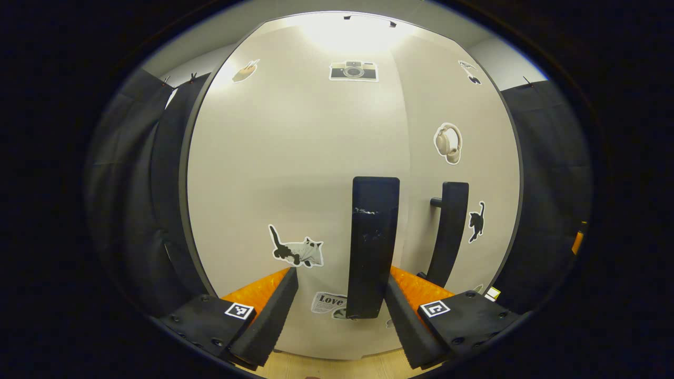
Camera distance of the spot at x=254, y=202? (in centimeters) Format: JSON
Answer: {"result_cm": 15.2}
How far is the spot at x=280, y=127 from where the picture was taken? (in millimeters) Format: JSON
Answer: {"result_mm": 146}
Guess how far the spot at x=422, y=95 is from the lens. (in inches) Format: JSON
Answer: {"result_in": 6.1}
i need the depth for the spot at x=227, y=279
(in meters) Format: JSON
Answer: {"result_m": 0.161}
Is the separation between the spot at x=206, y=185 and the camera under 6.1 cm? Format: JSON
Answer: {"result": false}
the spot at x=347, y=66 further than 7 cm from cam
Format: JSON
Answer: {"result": true}
